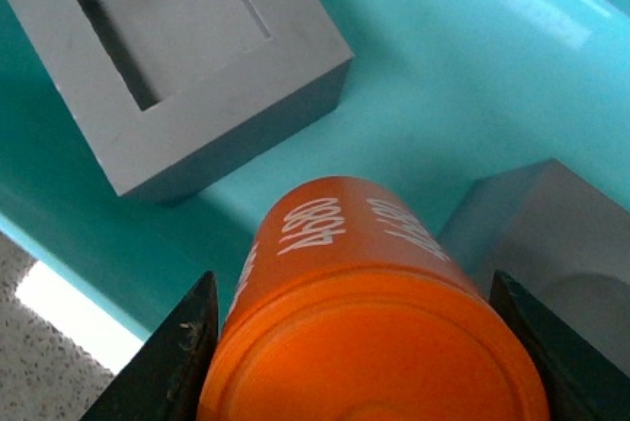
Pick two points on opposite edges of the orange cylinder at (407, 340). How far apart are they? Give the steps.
True span ≈ 3.7 cm
Edges: (221, 340), (515, 340)
Apparent span = 515 − 221 = 294 px
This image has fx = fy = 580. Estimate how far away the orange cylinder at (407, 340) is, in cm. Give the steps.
Distance = focal length × true span / apparent span = 580 × 3.7 / 294 = 7.3 cm
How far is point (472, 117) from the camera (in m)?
0.270
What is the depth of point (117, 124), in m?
0.187
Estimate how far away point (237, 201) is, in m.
0.266
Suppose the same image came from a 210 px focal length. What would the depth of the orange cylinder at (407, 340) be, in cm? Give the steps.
Distance = focal length × true span / apparent span = 210 × 3.7 / 294 = 2.6 cm
